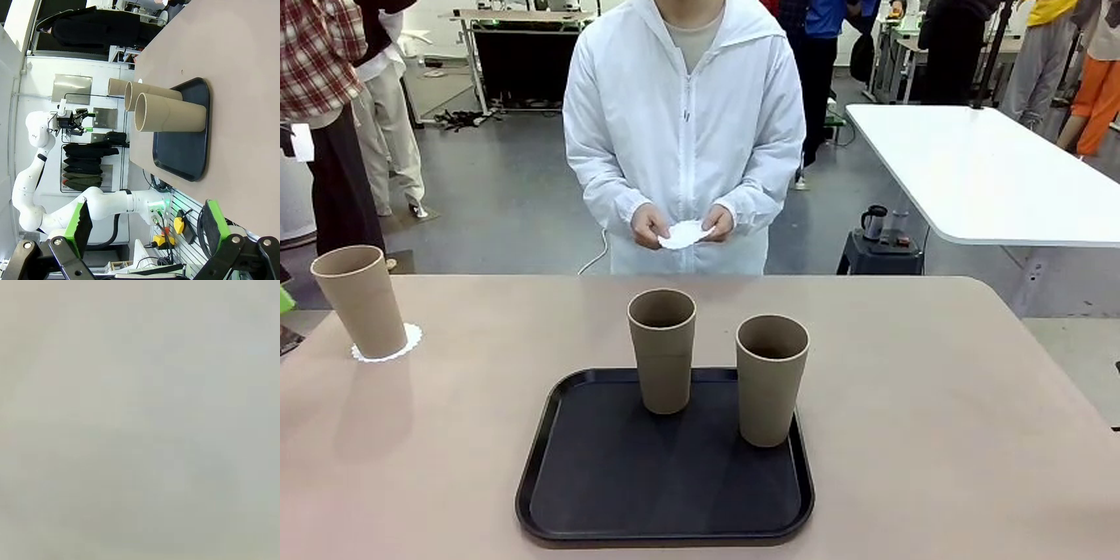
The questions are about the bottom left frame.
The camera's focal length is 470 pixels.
What distance separates the spot at pixel (106,492) from the camera?
A: 66.7 cm
B: 35.2 cm
B
Can you estimate how far the spot at pixel (98,362) is from the spot at pixel (106,492)?
A: 9.6 cm
B: 13.7 cm
A
Please give distance of the spot at pixel (116,437) from the spot at pixel (24,467).
A: 1.7 cm
B: 7.4 cm
C: 0.8 cm
D: 3.6 cm
B
distance camera the spot at pixel (31,326)
A: 17.0 cm
B: 35.4 cm
C: 73.4 cm
D: 152.3 cm
B
